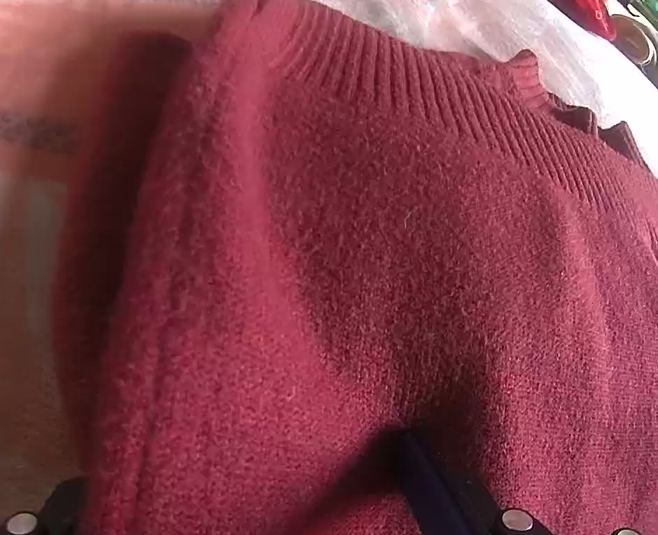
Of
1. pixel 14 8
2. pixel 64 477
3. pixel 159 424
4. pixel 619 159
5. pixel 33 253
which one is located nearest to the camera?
pixel 159 424

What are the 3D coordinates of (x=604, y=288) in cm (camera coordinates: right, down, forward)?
(11.2, 0.4, 14.8)

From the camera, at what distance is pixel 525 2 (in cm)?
34.7

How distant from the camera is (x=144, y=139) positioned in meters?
0.110

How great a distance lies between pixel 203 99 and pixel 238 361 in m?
0.067

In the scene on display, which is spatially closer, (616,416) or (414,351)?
(414,351)

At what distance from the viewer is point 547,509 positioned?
10.3 centimetres

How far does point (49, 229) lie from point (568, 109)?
0.297m

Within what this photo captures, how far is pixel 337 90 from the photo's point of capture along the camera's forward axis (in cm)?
13.6

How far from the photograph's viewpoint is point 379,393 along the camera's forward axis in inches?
3.95

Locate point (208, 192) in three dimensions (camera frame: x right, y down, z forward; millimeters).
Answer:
(-25, -17, 89)

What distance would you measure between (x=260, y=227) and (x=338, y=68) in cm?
7.8

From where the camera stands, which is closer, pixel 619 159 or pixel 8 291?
pixel 8 291

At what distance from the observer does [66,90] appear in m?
0.134

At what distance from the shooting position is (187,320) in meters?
0.077

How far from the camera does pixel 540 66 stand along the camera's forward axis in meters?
0.282

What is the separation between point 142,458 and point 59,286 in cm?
5.4

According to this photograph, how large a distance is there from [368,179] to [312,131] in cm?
2.2

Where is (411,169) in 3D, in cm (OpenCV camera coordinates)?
(2.6, -3.0, 12.8)

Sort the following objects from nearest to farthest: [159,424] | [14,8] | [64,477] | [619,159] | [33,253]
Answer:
[159,424] → [64,477] → [33,253] → [14,8] → [619,159]

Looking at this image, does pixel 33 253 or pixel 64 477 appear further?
pixel 33 253

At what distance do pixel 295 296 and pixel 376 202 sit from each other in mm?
38

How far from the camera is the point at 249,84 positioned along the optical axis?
0.117 meters
